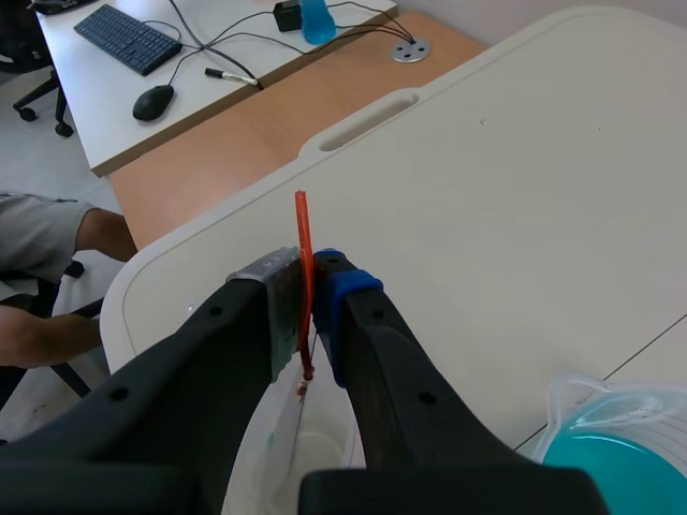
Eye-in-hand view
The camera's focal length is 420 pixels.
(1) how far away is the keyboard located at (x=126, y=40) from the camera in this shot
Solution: 95.9 cm.
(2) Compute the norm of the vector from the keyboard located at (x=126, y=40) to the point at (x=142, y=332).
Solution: 94.1 cm.
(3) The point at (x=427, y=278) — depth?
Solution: 27.9 cm.
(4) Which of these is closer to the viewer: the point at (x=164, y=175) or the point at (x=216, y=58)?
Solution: The point at (x=164, y=175).
